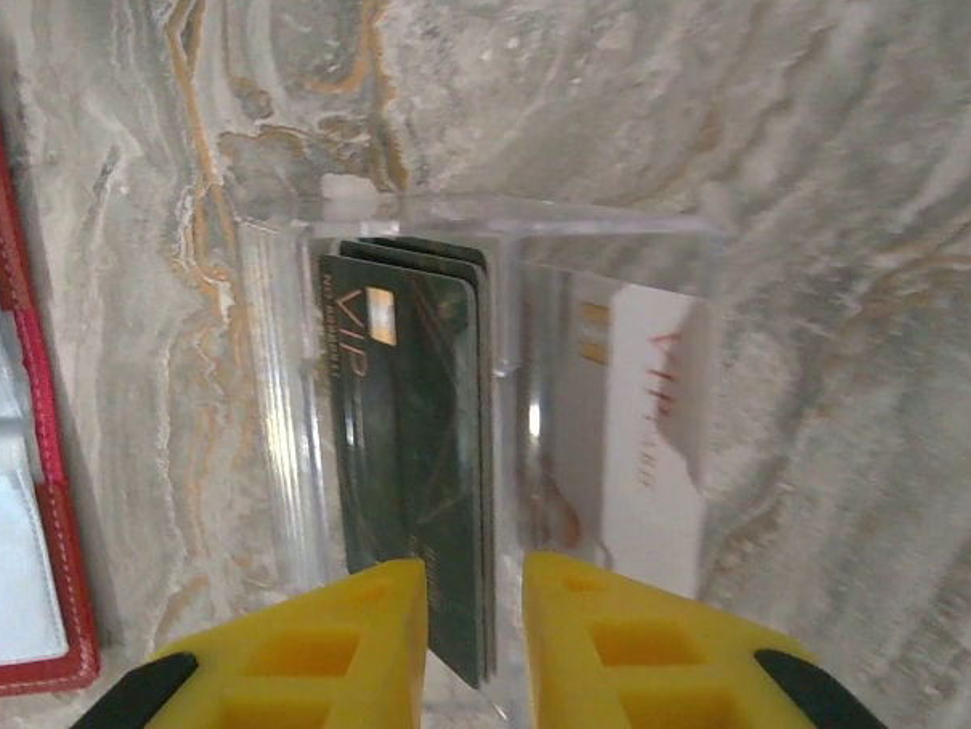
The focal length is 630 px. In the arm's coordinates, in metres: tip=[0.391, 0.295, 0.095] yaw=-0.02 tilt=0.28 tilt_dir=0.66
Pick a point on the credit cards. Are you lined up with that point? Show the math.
Credit cards: at (410, 442)
Where the gripper would land: (442, 496)
Error right in the image ≈ -0.005 m
Error up in the image ≈ 0.007 m
Image right, in the arm's axes = (cos(yaw), sin(yaw)) = (cos(-0.02), sin(-0.02)) = (1.000, -0.020)
Image up, in the arm's axes = (-sin(yaw), cos(yaw)) = (0.020, 1.000)
Move = error right × image right + error up × image up = -0.005 × (1.000, -0.020) + 0.007 × (0.020, 1.000) = (-0.005, 0.007) m
Target = tip + move = (0.391, 0.295) + (-0.005, 0.007) = (0.386, 0.302) m
Length of the move = √((-0.005)² + 0.007²) = 0.009 m
Lined up (within 0.02 m)? 0.009 < 0.02, so yes
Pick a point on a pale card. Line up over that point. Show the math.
Pale card: at (634, 424)
Where the gripper would land: (442, 496)
Error right in the image ≈ 0.034 m
Error up in the image ≈ 0.014 m
Image right, in the arm's axes = (cos(yaw), sin(yaw)) = (cos(-0.02), sin(-0.02)) = (1.000, -0.020)
Image up, in the arm's axes = (-sin(yaw), cos(yaw)) = (0.020, 1.000)
Move = error right × image right + error up × image up = 0.034 × (1.000, -0.020) + 0.014 × (0.020, 1.000) = (0.034, 0.013) m
Target = tip + move = (0.391, 0.295) + (0.034, 0.013) = (0.425, 0.308) m
Length of the move = √(0.034² + 0.013²) = 0.036 m
Lined up before moving (within 0.02 m)? 0.036 ≥ 0.02, so no
